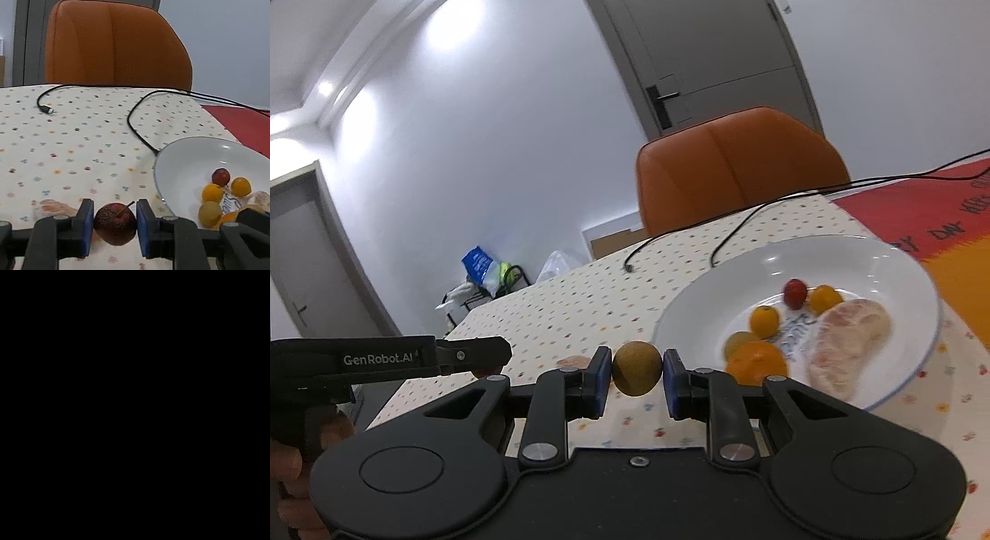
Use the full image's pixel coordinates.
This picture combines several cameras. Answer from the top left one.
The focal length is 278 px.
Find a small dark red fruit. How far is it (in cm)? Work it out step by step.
Location: (115, 224)
Opposite edges: (115, 203), (115, 246)
Size in pixels = 246 - 203 = 43 px
Real size: about 2.1 cm
Depth = focal length * real size / size in pixels = 278 * 2.1 / 43 = 13.6 cm
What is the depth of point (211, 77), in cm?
121.7
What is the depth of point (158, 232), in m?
0.101
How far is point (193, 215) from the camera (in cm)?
27.3
